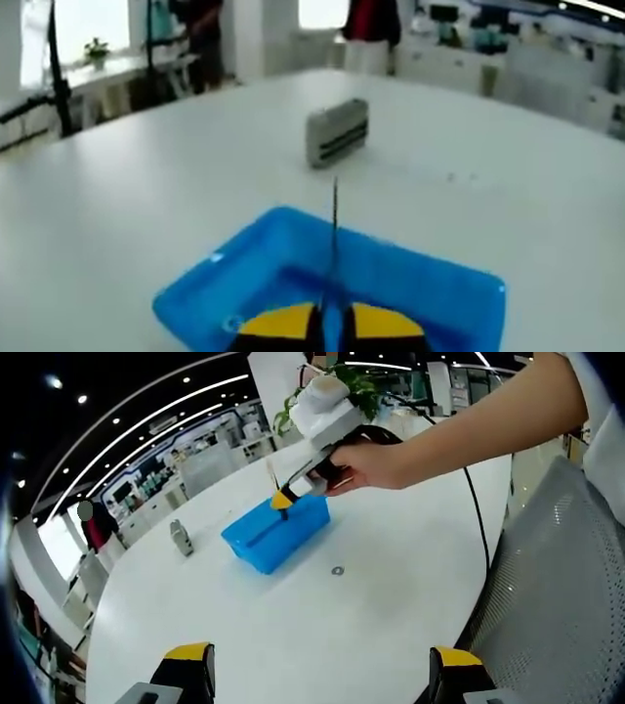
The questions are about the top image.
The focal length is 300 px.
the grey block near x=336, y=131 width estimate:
7.0 centimetres
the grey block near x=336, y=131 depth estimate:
38.7 centimetres
